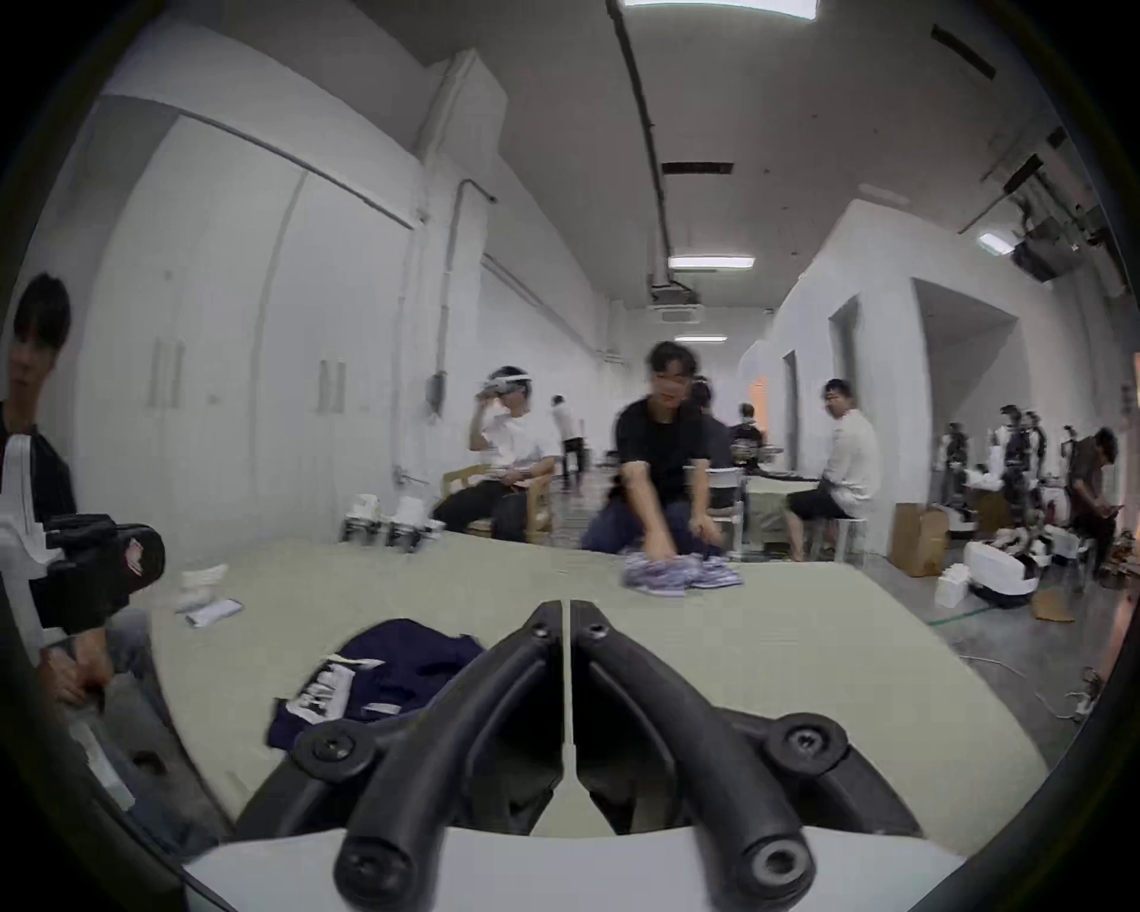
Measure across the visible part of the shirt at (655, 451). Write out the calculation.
Actual size: about 38.5 cm
Edges: (618, 458), (706, 444)
Size in the image = sqrt((706 - 618)^2 + (458 - 444)^2) = 89 px
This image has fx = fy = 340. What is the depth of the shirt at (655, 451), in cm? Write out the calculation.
Depth = focal length * actual size / size in the image = 340 * 38.5 / 89 = 147.1 cm
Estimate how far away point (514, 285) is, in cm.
478.8
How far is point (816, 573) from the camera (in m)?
0.822
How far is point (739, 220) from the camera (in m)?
5.166
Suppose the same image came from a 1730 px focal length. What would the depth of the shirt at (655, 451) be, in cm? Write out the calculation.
Depth = focal length * actual size / size in the image = 1730 * 38.5 / 89 = 748.4 cm
